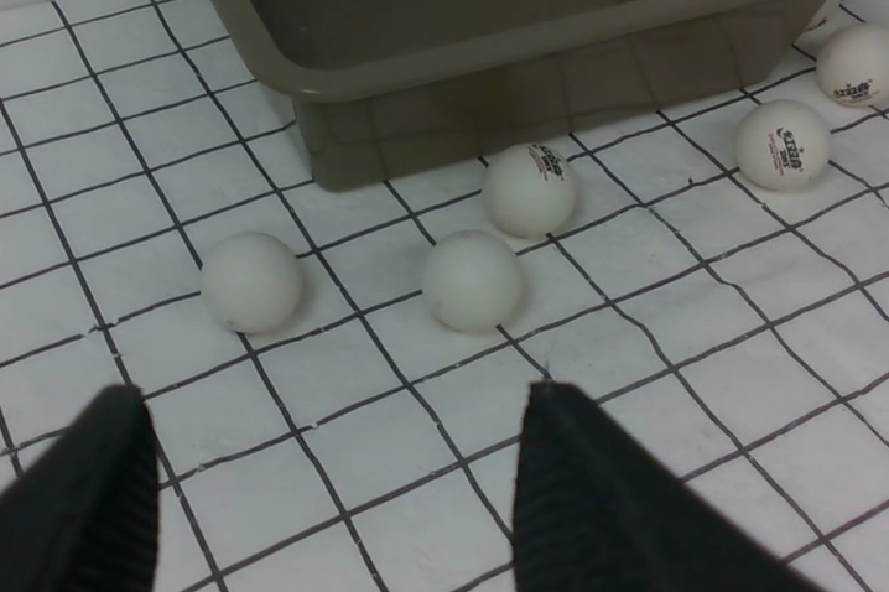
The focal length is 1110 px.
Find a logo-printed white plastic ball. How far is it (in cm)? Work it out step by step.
Position in the image: (863, 60)
Opposite edges: (862, 24), (862, 105)
Span in pixels = 105 − 24 = 81 px
Actual span ≈ 3.9 cm
Distance = focal length × actual span ÷ span in pixels = 1110 × 3.9 ÷ 81 = 53.4 cm
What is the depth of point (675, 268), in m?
0.476
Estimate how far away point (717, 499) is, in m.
0.399
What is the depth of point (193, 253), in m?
0.480
